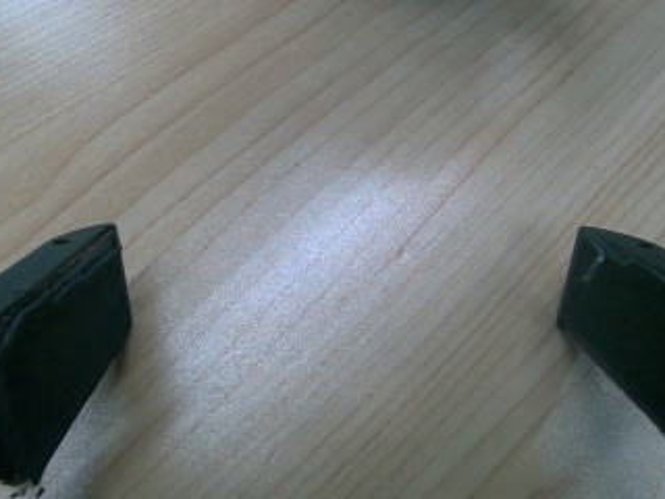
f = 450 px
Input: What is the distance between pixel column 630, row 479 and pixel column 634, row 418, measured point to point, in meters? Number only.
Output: 0.012
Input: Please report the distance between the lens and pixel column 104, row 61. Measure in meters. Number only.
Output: 0.123
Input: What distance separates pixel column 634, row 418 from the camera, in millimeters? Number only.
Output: 95
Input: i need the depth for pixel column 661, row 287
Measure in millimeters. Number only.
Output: 68
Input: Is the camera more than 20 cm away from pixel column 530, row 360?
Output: No.
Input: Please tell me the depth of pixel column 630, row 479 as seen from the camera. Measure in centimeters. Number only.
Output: 9.0
